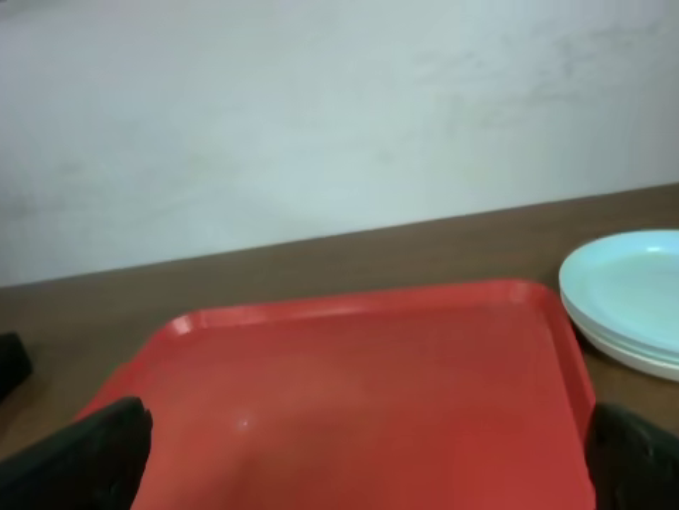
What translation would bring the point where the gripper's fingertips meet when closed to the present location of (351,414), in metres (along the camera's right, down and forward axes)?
(0.004, 0.085, 0.250)

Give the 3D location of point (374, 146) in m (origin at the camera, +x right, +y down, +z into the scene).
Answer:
(0.045, -0.139, 0.590)

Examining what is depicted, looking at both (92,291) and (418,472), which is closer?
(418,472)

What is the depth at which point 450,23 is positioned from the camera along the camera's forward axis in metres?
0.51

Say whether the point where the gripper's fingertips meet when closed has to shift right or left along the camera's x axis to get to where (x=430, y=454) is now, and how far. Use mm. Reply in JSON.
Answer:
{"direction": "right", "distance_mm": 55}

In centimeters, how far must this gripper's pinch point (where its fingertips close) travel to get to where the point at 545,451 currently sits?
23.5

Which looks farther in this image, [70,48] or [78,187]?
[78,187]

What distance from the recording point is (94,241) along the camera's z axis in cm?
73.3

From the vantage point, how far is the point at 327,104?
575 millimetres

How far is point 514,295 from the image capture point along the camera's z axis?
1.366 ft

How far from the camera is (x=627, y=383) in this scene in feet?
1.00

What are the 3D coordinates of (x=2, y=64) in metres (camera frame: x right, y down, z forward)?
(-0.444, -0.251, 0.625)

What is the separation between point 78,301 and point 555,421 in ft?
2.10

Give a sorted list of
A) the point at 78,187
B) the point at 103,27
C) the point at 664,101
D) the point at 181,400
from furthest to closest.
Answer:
the point at 78,187 > the point at 103,27 > the point at 664,101 > the point at 181,400

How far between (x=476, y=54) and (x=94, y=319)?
1.889 feet

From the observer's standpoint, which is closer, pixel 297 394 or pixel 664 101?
pixel 297 394

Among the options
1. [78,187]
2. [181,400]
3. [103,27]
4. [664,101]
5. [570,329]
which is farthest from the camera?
[78,187]

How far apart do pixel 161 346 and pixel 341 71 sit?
1.228 feet

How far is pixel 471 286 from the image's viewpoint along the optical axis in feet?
1.42

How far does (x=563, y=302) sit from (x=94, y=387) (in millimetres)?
447

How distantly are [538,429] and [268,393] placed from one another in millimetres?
214

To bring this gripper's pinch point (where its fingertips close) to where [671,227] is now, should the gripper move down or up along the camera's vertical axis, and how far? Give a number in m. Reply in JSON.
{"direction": "up", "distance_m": 0.063}

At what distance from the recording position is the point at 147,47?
580 mm

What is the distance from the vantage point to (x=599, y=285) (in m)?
0.39

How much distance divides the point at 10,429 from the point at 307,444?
0.30m

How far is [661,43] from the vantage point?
0.48 m

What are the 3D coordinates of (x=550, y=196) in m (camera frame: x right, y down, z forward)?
(0.275, -0.076, 0.581)
